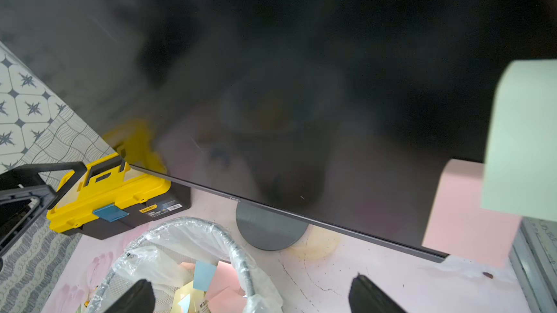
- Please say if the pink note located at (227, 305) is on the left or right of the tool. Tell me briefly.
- It's left for the pink note located at (227, 305).
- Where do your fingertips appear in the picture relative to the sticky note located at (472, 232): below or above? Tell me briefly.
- In the picture, the fingertips are below the sticky note located at (472, 232).
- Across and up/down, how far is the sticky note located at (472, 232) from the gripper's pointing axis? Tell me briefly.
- Move 17.3 cm right and 3.2 cm down.
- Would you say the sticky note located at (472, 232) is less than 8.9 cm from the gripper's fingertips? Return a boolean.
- False
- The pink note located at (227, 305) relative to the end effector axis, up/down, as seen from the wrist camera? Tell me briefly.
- Around 25.0 cm down, I think.
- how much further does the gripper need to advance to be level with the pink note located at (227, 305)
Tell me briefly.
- Close to 15.0 cm.
